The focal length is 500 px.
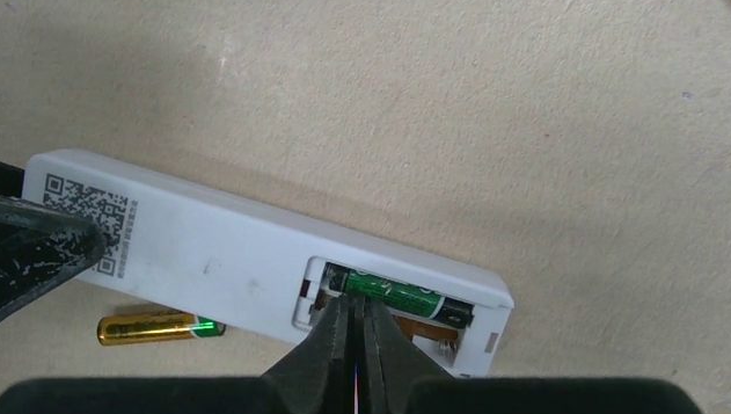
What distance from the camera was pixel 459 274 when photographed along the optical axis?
148mm

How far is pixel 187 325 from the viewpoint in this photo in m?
0.166

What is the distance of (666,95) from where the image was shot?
0.493 feet

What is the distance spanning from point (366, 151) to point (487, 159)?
0.038 meters

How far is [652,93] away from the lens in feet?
0.494

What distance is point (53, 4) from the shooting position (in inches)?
6.18

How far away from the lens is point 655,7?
14.6 cm

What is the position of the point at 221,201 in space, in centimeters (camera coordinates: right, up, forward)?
(-4.3, 0.2, 15.0)

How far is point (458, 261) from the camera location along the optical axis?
0.162 m

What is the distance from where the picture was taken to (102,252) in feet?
0.460

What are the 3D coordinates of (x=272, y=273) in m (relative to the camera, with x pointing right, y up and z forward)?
(-0.027, -0.019, 0.147)

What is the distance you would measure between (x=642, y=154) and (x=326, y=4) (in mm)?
107

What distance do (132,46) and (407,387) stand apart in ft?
0.451

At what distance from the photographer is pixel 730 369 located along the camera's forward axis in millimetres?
165

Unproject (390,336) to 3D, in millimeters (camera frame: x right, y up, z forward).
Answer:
(5, -28, 107)

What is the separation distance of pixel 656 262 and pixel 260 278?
12.5cm

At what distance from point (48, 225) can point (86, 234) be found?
0.039ft
